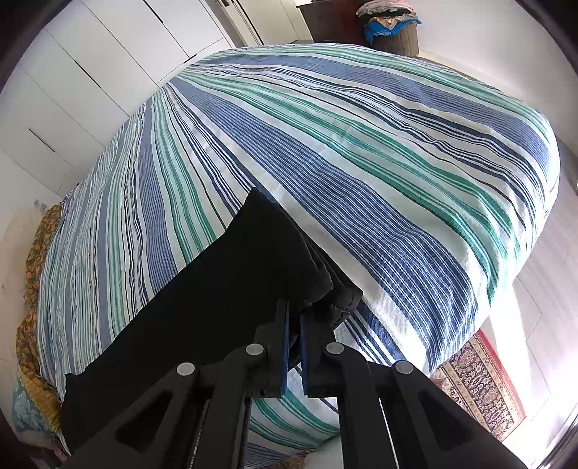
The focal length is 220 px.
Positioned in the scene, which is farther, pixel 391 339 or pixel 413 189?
pixel 413 189

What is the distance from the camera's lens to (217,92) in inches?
16.79

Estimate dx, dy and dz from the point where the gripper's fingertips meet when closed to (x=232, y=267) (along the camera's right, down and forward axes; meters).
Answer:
(-0.050, -0.021, 0.051)

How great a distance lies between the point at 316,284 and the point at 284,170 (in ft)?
0.485

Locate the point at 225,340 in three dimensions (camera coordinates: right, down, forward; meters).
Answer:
(-0.048, 0.068, 0.149)

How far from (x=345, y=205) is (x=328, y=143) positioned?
91 millimetres

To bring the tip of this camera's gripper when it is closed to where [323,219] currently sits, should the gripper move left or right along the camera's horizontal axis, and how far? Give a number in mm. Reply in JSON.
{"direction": "right", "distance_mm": 25}

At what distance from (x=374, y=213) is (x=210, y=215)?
0.181 meters

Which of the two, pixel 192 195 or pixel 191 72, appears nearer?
pixel 192 195

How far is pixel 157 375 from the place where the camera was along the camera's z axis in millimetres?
170

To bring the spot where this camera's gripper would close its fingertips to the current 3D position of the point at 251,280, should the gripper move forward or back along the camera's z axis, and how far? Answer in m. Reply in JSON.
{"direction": "forward", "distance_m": 0.033}

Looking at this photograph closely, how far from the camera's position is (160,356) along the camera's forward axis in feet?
0.583

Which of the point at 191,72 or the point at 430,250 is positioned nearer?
the point at 430,250

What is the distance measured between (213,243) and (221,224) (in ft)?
0.097

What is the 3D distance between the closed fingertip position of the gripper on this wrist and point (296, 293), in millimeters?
12

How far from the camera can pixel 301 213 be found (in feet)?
0.640

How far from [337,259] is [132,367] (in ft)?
0.896

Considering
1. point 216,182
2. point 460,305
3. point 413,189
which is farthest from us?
point 216,182

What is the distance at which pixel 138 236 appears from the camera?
0.317 meters

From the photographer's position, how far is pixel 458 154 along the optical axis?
0.481 ft

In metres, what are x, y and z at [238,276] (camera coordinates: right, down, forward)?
(-0.041, 0.022, 0.171)

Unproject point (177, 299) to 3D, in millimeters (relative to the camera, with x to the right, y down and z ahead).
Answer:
(-114, 51, 197)

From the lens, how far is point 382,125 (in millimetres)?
202

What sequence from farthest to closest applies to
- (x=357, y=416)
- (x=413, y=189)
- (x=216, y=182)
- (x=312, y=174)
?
(x=216, y=182), (x=312, y=174), (x=413, y=189), (x=357, y=416)

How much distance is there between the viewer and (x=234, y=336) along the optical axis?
0.481 feet

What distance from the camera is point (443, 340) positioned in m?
0.110

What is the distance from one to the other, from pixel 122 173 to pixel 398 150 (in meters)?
0.696
